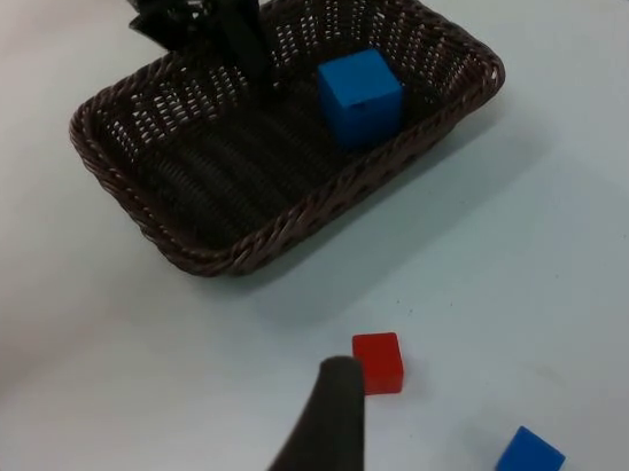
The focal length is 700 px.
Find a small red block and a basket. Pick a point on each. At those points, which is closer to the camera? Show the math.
Small red block: at (374, 350), depth ≈ 42.8 cm
Basket: at (226, 170), depth ≈ 55.5 cm
Depths: 42.8 < 55.5
Answer: small red block
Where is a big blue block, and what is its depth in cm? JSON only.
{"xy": [359, 89], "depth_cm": 52.1}
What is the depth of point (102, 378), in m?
0.456
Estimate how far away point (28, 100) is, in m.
0.615
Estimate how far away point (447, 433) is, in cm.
42.7
